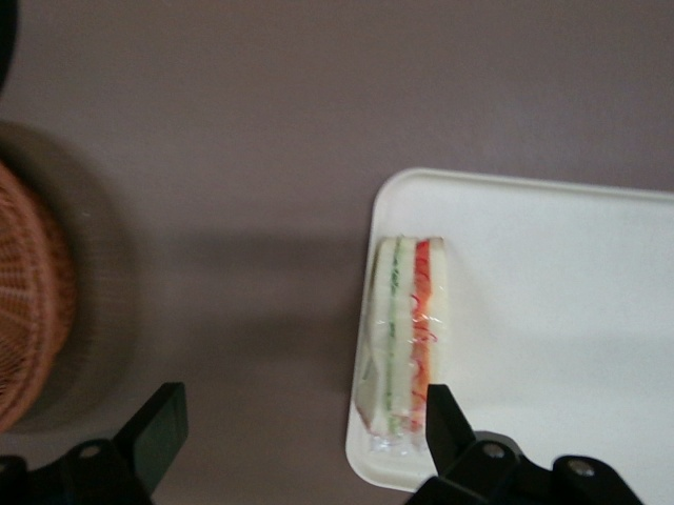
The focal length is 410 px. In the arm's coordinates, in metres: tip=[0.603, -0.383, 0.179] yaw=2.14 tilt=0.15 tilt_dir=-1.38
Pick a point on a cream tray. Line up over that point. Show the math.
Cream tray: at (568, 306)
Spot straight below the gripper: (353, 297)
Offset right in the picture ≈ 0.168 m
Offset up in the picture ≈ -0.005 m
Picture right, in the arm's axes = (cos(yaw), sin(yaw)) = (cos(2.14), sin(2.14)) = (-0.539, 0.842)
Picture up, in the arm's axes = (-sin(yaw), cos(yaw)) = (-0.842, -0.539)
Move = offset right × picture right + offset up × picture up = 0.168 × (-0.539, 0.842) + (-0.005) × (-0.842, -0.539) = (-0.086, 0.144) m
New position = tip + move = (0.603, -0.383) + (-0.086, 0.144) = (0.517, -0.239) m
Distance to move = √((-0.086)² + 0.144²) = 0.168 m
Already lined up (within 0.02 m)? 0.168 ≥ 0.02, so no
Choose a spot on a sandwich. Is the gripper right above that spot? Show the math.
Sandwich: at (408, 335)
Spot straight below the gripper: (353, 297)
Offset right in the picture ≈ 0.042 m
Offset up in the picture ≈ -0.010 m
Picture right, in the arm's axes = (cos(yaw), sin(yaw)) = (cos(2.14), sin(2.14)) = (-0.539, 0.842)
Picture up, in the arm's axes = (-sin(yaw), cos(yaw)) = (-0.842, -0.539)
Move = offset right × picture right + offset up × picture up = 0.042 × (-0.539, 0.842) + (-0.010) × (-0.842, -0.539) = (-0.014, 0.041) m
New position = tip + move = (0.603, -0.383) + (-0.014, 0.041) = (0.589, -0.342) m
Distance to move = √((-0.014)² + 0.041²) = 0.043 m
Lined up (within 0.02 m)? 0.043 ≥ 0.02, so no
